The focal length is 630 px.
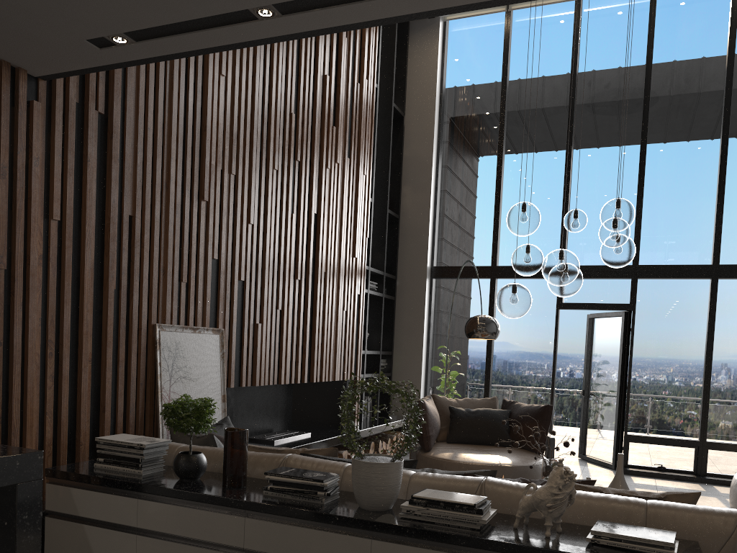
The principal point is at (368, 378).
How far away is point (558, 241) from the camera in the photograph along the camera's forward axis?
8023 millimetres

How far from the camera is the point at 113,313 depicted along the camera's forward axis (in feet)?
12.2

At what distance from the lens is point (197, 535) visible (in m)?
2.74

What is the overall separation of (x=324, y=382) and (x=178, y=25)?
4.53 meters

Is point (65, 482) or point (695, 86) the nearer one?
point (65, 482)

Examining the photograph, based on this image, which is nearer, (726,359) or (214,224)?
(214,224)

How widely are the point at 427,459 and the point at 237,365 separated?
2.08 m

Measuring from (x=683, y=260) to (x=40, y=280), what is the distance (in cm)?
694

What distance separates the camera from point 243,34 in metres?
2.64

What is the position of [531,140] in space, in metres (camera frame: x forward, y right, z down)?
(8.12, 2.10, -3.08)

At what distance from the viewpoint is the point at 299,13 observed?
2.46 metres

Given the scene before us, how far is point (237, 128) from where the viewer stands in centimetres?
478

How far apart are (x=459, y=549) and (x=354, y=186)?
5.22 meters

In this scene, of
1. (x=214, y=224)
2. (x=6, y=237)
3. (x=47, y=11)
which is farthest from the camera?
(x=214, y=224)

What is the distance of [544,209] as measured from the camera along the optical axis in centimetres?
809

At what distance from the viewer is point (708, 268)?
23.9 feet

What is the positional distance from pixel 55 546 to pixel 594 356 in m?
7.10

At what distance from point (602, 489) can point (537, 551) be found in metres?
0.73

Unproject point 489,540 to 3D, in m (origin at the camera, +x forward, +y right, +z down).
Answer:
(2.24, 0.43, 0.57)

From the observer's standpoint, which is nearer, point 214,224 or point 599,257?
point 214,224

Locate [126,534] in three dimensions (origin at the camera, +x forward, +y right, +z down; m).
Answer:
(2.89, -1.11, 0.71)

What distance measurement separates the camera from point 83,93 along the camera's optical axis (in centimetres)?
346

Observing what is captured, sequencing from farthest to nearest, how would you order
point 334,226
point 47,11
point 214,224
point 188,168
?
1. point 334,226
2. point 214,224
3. point 188,168
4. point 47,11
